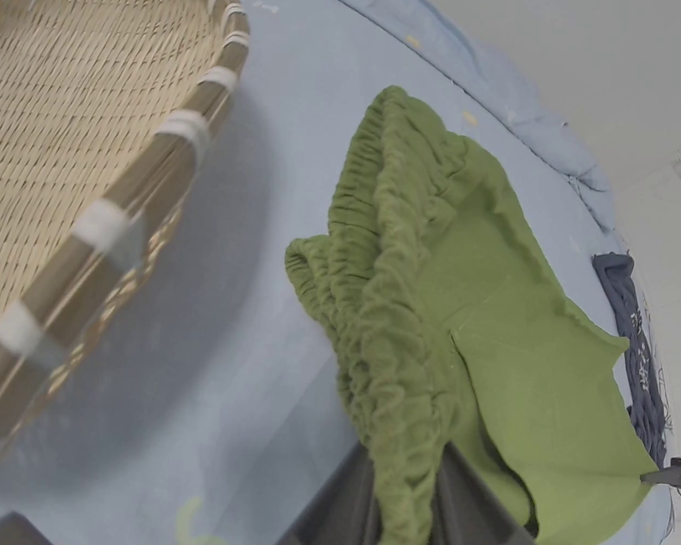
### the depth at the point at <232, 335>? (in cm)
It's about 12.4 centimeters away.

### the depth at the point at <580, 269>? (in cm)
It's about 38.4 centimeters away.

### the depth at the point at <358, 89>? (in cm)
It's about 25.7 centimeters away.

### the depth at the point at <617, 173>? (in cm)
It's about 91.7 centimeters away.

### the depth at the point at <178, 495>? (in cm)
It's about 8.6 centimeters away.

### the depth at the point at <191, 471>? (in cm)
It's about 9.3 centimeters away.

